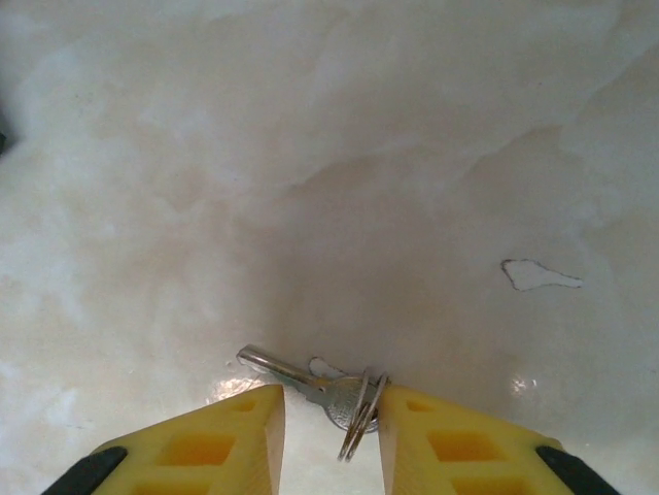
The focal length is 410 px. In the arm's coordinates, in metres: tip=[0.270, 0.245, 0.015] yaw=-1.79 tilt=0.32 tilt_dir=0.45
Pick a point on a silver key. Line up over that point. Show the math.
Silver key: pixel (309, 376)
Going straight down, the gripper lands at: (337, 389)
Offset right in the image ≈ -0.008 m
Offset up in the image ≈ 0.002 m
Image right, in the arm's axes = (cos(yaw), sin(yaw)) = (cos(-1.79), sin(-1.79)) = (-0.217, -0.976)
Image up, in the arm's axes = (-sin(yaw), cos(yaw)) = (0.976, -0.217)
Move = offset right × image right + offset up × image up = -0.008 × (-0.217, -0.976) + 0.002 × (0.976, -0.217) = (0.004, 0.007) m
Goal = tip + move = (0.270, 0.245) + (0.004, 0.007) = (0.274, 0.252) m
Length of the move = √(0.004² + 0.007²) = 0.008 m
Lined up already (within 0.02 m)? 0.008 < 0.02, so yes
